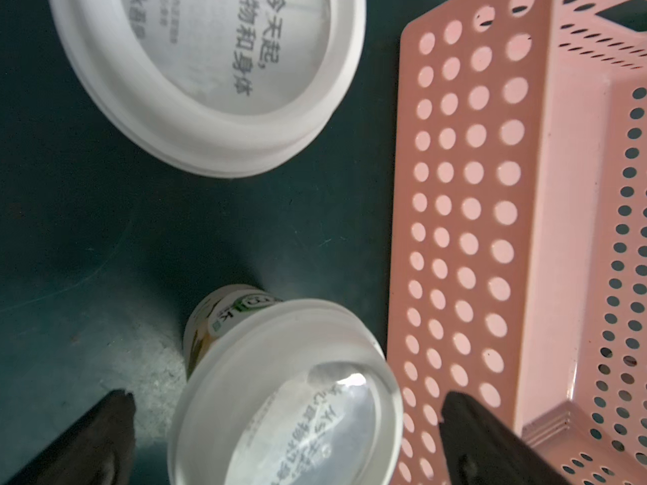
1. How far laterally do the gripper fingers have to travel to be aligned with the yogurt lid @ column 212, row 24, in cm?
Left 1.8cm.
2. With 10cm more along my pointing direction, would I still be short of the pink basket @ column 581, row 131? (Y/N)
Y.
3. Say whether the pink basket @ column 581, row 131 is left of the gripper. (Y/N)
N.
4. How much farther forward along the approach axis is the yogurt lid @ column 212, row 24 than the fingertips, in cm?
2.8cm.
5. Where does the yogurt lid @ column 212, row 24 lie vertically with respect to the gripper's line of approach, according to the wrist camera, in cm?
Up 9.1cm.
6. Which way, and how far, should the hand shift sideways to be centered on the white-lidded yogurt cup @ column 286, row 435, in cm?
Left 0.1cm.
